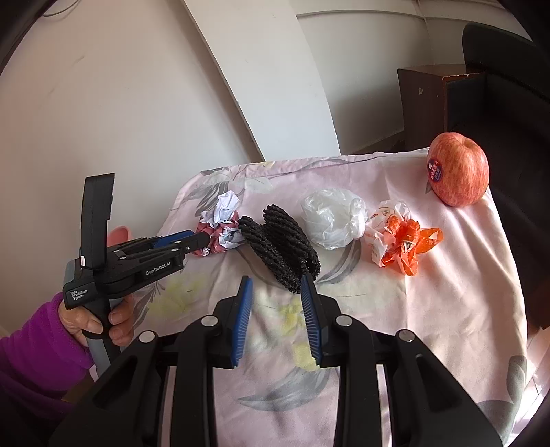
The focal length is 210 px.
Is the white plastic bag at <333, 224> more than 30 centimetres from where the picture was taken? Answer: Nope
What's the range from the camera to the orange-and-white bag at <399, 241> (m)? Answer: 0.15 metres, roughly.
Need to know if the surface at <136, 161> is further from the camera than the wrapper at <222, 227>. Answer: Yep
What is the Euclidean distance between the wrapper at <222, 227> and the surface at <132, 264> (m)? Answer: roughly 0.12 metres
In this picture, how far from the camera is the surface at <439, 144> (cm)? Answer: Estimated at 16 centimetres.
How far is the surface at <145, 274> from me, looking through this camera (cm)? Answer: It's about 14 centimetres away.
